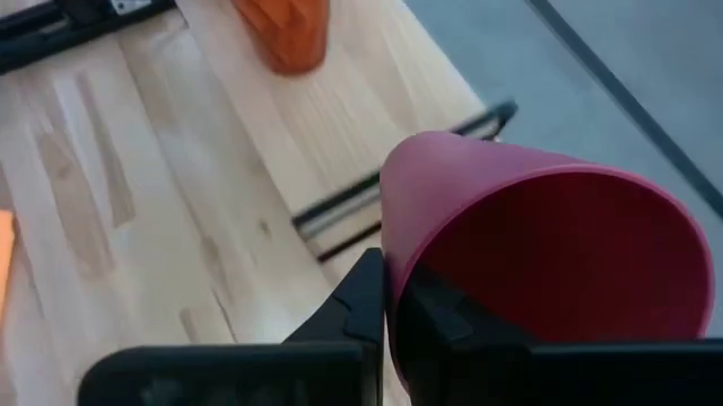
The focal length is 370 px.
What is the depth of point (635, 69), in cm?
153.7
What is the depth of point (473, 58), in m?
1.527
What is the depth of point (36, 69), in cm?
50.7
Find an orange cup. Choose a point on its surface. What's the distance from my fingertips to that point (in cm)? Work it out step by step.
Where the fingertips would meet: pixel (395, 264), depth ≈ 10.9 cm
Orange cup: pixel (287, 23), depth ≈ 26.3 cm
Forward = object depth - fingertip depth = 26.3 - 10.9 = 15.4 cm
Right of the fingertips ≈ -6.3 cm
Down from the fingertips ≈ -14.7 cm
Distance = √(forward² + right² + down²) = √(15.4² + (-6.3)² + (-14.7)²) = 22.2 cm
